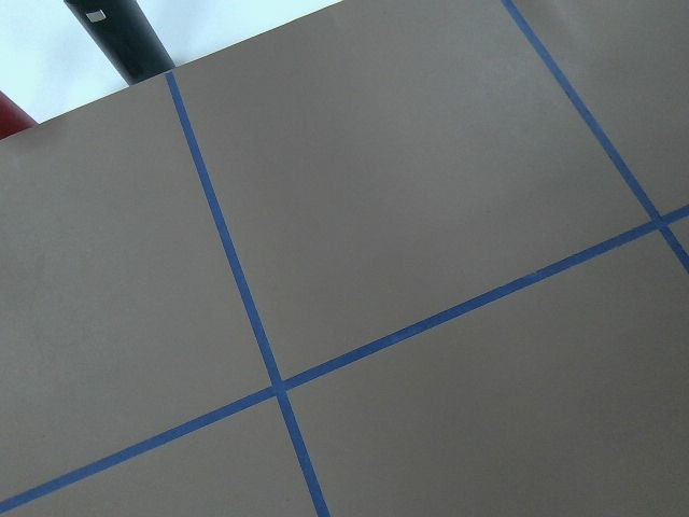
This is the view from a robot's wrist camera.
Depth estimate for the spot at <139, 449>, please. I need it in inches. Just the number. 18.3
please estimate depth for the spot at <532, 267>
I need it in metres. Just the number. 0.484
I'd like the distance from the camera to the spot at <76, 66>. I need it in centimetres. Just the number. 70.9
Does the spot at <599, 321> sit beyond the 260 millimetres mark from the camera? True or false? True.
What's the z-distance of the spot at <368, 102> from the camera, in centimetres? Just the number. 56.1
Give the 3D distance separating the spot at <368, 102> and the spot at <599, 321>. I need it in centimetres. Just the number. 32.7
